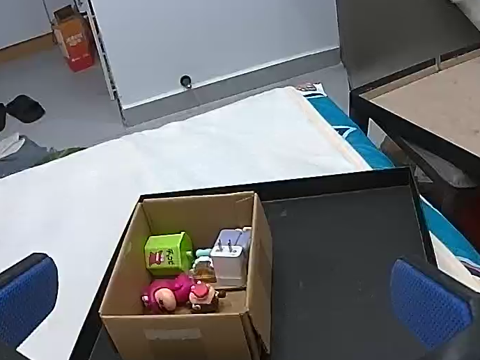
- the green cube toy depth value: 0.625 m
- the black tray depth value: 0.620 m
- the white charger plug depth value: 0.594 m
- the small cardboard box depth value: 0.486 m
